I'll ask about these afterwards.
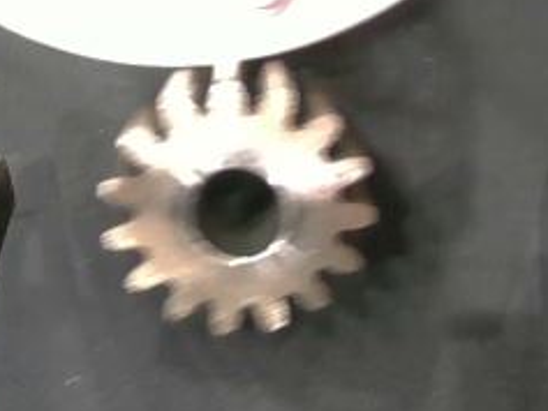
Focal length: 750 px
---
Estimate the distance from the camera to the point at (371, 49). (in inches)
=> 5.5 inches from the camera.
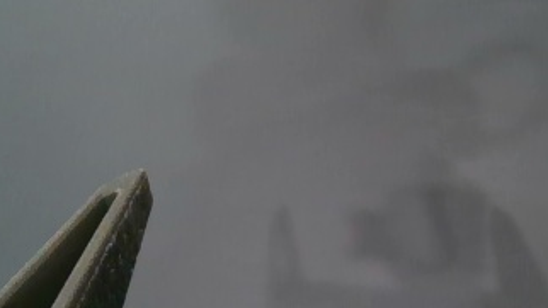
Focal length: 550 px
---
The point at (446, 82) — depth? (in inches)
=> I'd say 9.8 inches.
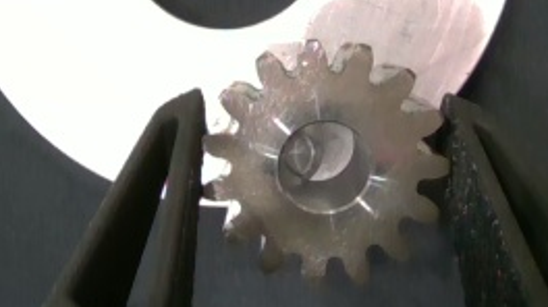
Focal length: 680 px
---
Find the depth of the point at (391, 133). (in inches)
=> 4.5 inches, roughly.
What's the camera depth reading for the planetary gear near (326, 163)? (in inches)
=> Around 4.6 inches.
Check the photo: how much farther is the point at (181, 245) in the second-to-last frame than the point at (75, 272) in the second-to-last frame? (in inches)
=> Depth difference is 7.3 inches.
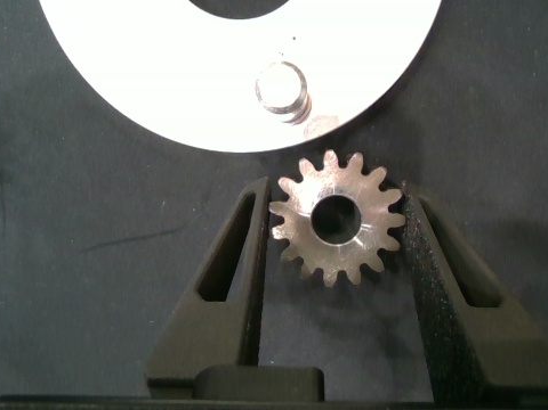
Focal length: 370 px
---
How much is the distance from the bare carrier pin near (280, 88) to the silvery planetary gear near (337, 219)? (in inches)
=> About 2.1 inches.
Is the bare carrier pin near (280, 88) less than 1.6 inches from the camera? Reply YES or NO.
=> NO
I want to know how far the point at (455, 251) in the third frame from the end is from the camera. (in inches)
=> The depth is 9.6 inches.
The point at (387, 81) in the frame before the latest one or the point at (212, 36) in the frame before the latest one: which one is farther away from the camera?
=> Farther: the point at (212, 36) in the frame before the latest one
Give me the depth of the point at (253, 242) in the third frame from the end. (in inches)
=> It's about 10.6 inches away.
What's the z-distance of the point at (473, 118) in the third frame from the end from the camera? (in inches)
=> About 9.7 inches.
